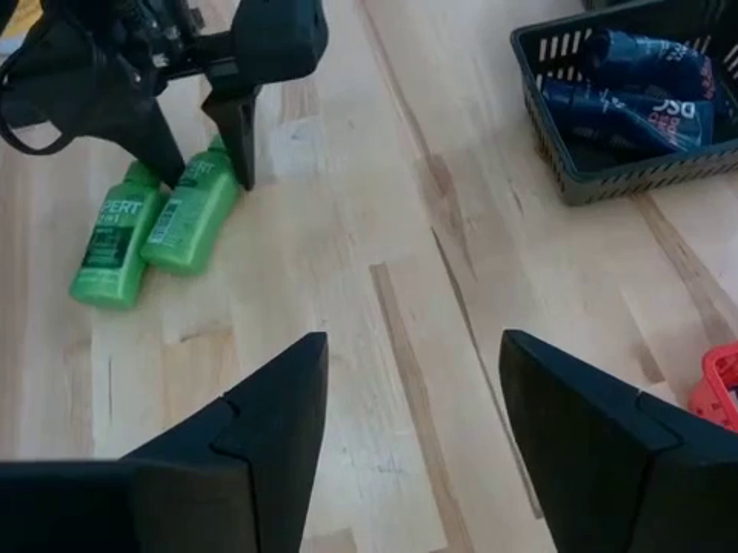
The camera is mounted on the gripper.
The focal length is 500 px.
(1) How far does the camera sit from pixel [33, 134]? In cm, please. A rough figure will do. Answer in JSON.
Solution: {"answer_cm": 39}
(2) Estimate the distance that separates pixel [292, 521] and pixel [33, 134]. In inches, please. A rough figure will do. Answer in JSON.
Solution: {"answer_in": 17}
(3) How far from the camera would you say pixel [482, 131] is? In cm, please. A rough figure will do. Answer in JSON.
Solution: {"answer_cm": 33}
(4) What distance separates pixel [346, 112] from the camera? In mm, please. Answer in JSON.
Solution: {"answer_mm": 354}
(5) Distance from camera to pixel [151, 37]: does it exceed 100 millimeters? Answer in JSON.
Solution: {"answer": true}
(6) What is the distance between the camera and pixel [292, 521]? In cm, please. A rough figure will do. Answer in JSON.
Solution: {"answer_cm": 8}
